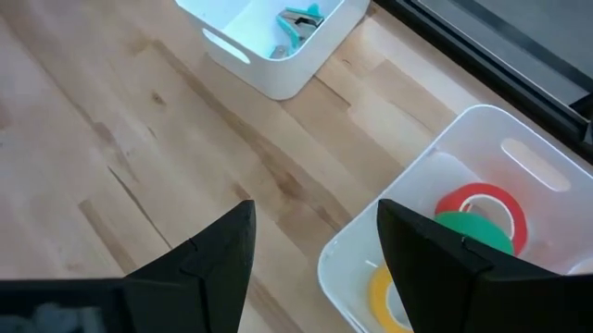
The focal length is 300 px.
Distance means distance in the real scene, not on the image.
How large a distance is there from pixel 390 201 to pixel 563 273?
24.0 centimetres

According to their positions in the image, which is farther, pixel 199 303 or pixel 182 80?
pixel 182 80

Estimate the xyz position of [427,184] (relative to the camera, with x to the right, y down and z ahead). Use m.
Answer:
(0.130, 0.018, 0.295)

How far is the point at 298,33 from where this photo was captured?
337 millimetres

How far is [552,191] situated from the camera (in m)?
0.24

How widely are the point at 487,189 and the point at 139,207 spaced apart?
312mm

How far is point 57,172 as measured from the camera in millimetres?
306

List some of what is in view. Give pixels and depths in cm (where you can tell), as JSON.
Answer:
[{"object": "yellow roll", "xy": [384, 296], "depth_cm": 24.2}, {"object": "red roll", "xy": [486, 200], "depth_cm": 23.8}, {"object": "green roll", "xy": [473, 230]}]

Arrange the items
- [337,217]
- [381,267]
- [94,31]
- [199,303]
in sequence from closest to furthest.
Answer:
[199,303] < [381,267] < [337,217] < [94,31]

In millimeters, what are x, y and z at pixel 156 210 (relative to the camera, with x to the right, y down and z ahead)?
(-135, 43, 292)

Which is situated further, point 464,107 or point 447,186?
point 464,107

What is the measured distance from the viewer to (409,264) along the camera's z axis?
8.4 centimetres

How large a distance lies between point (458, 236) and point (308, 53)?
0.23m

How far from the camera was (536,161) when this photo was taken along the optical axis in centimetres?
24.1

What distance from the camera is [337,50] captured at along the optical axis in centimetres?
34.9

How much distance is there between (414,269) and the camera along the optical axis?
81 mm

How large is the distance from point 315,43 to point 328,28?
21mm

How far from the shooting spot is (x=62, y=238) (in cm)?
28.5
